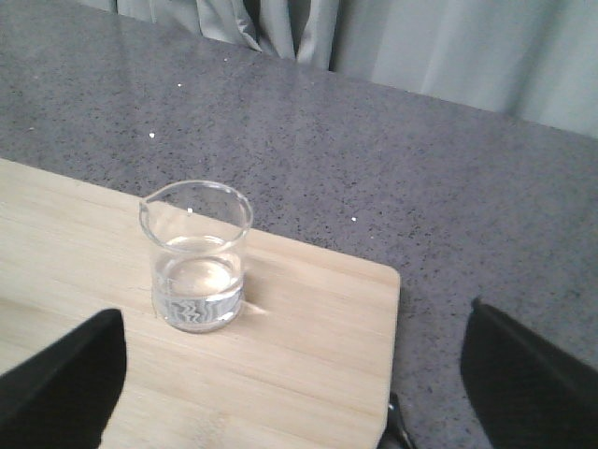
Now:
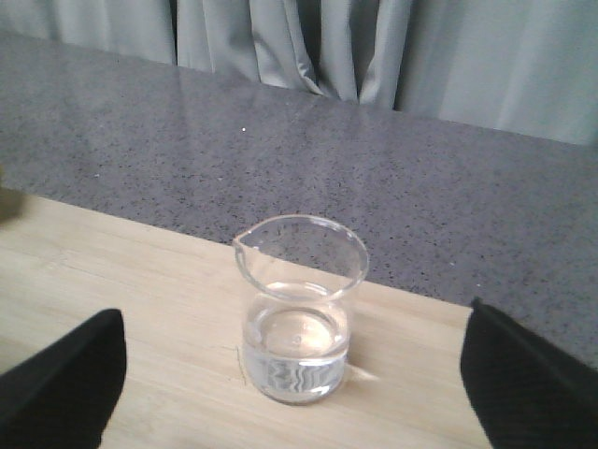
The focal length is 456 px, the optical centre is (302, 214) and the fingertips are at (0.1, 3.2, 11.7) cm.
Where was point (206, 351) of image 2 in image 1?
[124, 291]
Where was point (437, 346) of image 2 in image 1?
[321, 287]
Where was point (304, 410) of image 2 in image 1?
[202, 337]
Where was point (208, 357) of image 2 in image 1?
[126, 296]
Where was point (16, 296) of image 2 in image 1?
out of view
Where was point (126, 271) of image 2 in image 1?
[55, 223]
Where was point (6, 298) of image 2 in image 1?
out of view
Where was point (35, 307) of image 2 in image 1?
out of view
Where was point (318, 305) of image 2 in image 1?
[218, 254]
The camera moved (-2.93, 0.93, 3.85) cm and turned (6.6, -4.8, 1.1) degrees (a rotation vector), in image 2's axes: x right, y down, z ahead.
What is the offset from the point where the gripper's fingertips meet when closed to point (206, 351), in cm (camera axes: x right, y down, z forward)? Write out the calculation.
Match in image 1: (124, 291)
Lens distortion: small
Corrected for the turn = (124, 291) rotated by (-6.6, 4.8, -1.1) degrees = (165, 346)
Parallax in x = 165 − 206 = -41 px
Pixels from centre = 165 − 302 = -137 px
Depth = (focal length × move right − pixels from centre × move ahead) / parallax = (456 × (-2.93) − (-137) × 3.85) / (-41) = (-1336.08 − (-527.45)) / (-41) = -808.63 / (-41) = 19.7 cm
Right of the camera = (x − centre x) × depth / focal length = (206 − 302) × 19.7 / 456 = -4.1 cm
Down from the camera = (y − centre y) × depth / focal length = (351 − 214) × 19.7 / 456 = 5.9 cm
From the fingertips = (right, down, depth) − fingertips = (-4.1, 5.9, 19.7) − (0.1, 3.2, 11.7) = (-4.2, 2.7, 8.0) cm
Between the fingers? no
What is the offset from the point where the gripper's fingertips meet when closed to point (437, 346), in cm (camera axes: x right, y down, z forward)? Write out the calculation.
Match in image 1: (321, 287)
Lens distortion: small
Corrected for the turn = (321, 287) rotated by (-6.6, 4.8, -1.1) degrees = (362, 342)
Parallax in x = 362 − 437 = -75 px
Pixels from centre = 362 − 302 = 60 px
Depth = (focal length × move right − pixels from centre × move ahead) / parallax = (456 × (-2.93) − 60 × 3.85) / (-75) = (-1336.08 − 231) / (-75) = -1567.08 / (-75) = 20.9 cm
Right of the camera = (x − centre x) × depth / focal length = (437 − 302) × 20.9 / 456 = 6.2 cm
Down from the camera = (y − centre y) × depth / focal length = (346 − 214) × 20.9 / 456 = 6.0 cm
From the fingertips = (right, down, depth) − fingertips = (6.2, 6.0, 20.9) − (0.1, 3.2, 11.7) = (6.1, 2.8, 9.2) cm
Between the fingers? no
